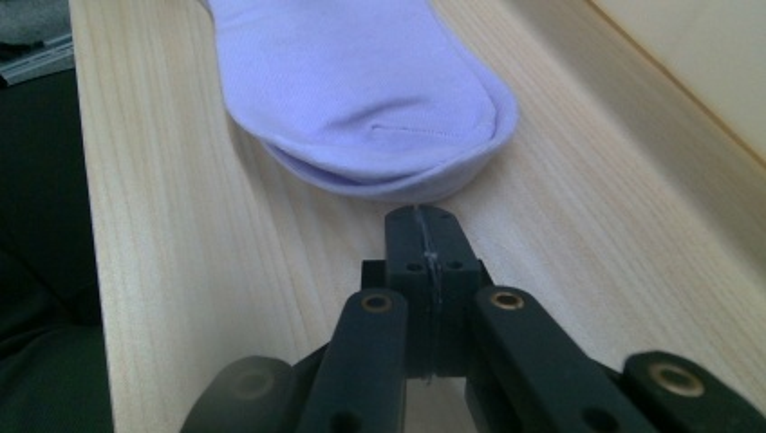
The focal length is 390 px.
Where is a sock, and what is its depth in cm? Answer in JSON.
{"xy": [371, 103], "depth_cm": 12.7}
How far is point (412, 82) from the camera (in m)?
0.131
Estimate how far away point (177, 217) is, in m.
0.128
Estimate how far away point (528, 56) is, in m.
0.145
